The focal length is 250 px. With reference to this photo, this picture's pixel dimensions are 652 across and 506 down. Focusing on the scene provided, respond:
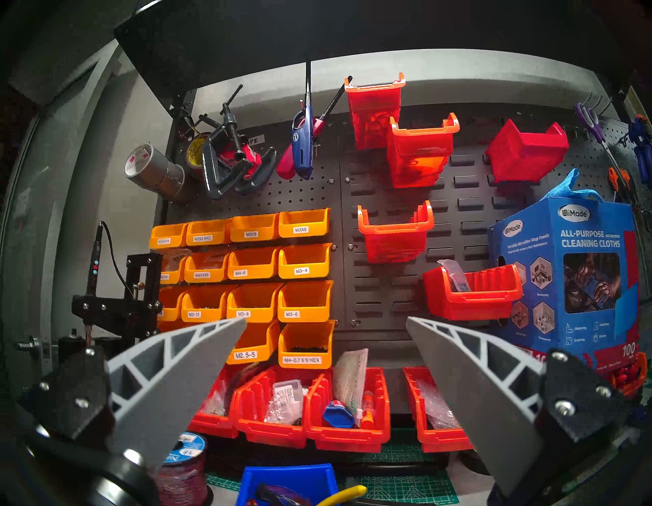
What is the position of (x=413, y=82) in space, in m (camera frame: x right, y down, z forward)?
(0.264, -0.514, 0.689)

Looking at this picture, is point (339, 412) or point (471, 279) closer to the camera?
point (339, 412)

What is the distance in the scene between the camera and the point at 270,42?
53.3cm

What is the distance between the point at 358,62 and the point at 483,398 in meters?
0.94

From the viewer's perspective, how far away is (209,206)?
1.948 feet

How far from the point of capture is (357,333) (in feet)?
1.56

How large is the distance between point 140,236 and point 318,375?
74.6 cm

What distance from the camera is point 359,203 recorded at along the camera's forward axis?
52.5 cm

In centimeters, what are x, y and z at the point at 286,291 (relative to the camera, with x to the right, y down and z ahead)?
(-7.3, 7.3, 46.2)

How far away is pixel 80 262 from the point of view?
2.586ft

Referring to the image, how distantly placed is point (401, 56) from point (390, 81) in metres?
0.12

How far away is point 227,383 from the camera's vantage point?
422 millimetres

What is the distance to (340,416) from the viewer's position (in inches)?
12.24

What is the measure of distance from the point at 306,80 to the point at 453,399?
565 mm

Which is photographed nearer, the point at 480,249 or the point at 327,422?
the point at 327,422

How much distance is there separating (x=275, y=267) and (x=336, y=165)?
27.1 cm

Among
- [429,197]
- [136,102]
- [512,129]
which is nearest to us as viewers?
[512,129]

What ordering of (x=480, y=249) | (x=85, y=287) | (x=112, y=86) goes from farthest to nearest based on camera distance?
(x=112, y=86)
(x=85, y=287)
(x=480, y=249)

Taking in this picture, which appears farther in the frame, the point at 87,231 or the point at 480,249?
the point at 87,231

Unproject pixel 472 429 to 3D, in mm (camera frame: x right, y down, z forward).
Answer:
(46, 55, 67)

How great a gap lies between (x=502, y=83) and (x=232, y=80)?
0.91 m

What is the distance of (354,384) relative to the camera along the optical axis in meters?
0.34

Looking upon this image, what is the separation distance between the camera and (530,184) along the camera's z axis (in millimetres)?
470
